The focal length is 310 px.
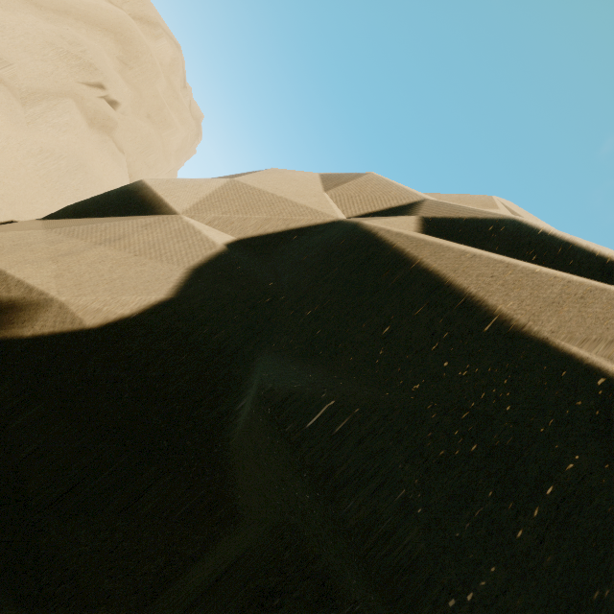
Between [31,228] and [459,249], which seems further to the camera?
[31,228]

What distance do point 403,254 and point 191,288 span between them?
1.29 m

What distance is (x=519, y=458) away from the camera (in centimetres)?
95

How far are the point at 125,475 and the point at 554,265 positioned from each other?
2.48 m

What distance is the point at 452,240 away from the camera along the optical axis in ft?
6.14

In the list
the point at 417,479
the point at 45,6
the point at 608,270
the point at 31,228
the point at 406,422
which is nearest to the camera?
the point at 417,479

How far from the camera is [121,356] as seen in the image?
5.70ft

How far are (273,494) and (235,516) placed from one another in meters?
0.50

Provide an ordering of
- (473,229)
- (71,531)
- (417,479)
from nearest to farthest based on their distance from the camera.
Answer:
(417,479), (71,531), (473,229)

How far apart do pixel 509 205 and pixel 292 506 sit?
4.77 metres

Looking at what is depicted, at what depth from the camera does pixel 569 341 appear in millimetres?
1005

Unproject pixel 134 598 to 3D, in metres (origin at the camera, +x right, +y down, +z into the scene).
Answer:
(-0.76, 1.29, 1.36)

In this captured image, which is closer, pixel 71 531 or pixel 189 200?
pixel 71 531

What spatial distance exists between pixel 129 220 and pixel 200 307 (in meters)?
1.35

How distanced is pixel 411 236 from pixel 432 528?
138 cm

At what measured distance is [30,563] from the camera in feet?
4.95

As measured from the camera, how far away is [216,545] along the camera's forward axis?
1.48 m

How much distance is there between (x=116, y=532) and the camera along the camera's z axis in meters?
1.54

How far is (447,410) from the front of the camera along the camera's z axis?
42.0 inches

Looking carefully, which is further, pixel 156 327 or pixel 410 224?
pixel 410 224

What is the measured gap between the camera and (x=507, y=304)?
1183 millimetres

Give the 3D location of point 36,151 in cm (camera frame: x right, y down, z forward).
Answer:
(-440, -254, 500)

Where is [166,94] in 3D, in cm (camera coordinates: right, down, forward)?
(-347, -525, 759)
